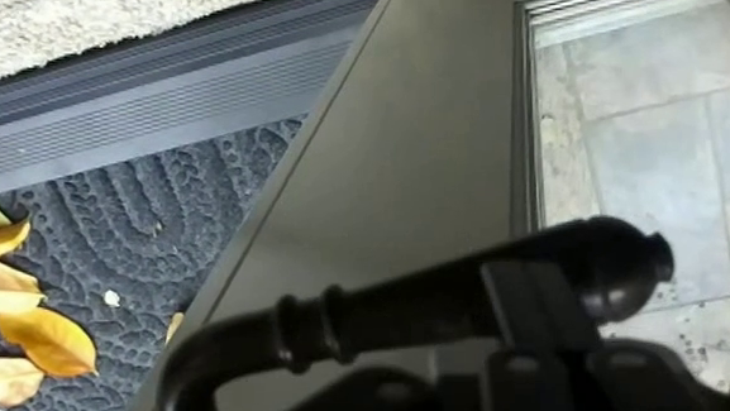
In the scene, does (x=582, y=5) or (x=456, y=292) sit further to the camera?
(x=582, y=5)

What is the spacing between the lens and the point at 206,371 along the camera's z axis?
0.633 ft

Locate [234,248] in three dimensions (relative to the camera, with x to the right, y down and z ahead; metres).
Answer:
(-0.057, 0.019, 0.403)

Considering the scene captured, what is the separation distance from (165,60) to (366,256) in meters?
0.89

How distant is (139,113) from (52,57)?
5.11 inches

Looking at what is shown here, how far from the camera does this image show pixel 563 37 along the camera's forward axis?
2.223 feet

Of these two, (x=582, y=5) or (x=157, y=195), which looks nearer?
(x=582, y=5)

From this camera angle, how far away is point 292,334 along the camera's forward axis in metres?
0.19

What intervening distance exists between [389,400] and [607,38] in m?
0.60

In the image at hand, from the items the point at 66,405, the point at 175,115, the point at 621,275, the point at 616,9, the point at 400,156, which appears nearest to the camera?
the point at 621,275

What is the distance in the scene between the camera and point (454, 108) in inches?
19.75

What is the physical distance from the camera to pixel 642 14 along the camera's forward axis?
66.9cm

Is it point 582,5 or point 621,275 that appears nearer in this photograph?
point 621,275

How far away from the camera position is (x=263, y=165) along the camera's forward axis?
1.30 m

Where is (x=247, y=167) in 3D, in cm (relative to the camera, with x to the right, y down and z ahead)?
(-16.6, -5.3, 130.4)

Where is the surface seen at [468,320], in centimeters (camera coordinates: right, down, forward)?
(2.0, 2.2, 17.7)

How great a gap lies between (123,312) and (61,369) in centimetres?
17.5

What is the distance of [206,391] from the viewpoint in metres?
0.20

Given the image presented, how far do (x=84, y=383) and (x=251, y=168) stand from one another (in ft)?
1.73

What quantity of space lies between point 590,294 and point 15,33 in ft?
3.80

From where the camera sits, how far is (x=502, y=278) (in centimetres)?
16.0

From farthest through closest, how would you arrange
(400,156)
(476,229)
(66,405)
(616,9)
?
(66,405) → (616,9) → (400,156) → (476,229)

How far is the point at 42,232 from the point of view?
4.628 feet
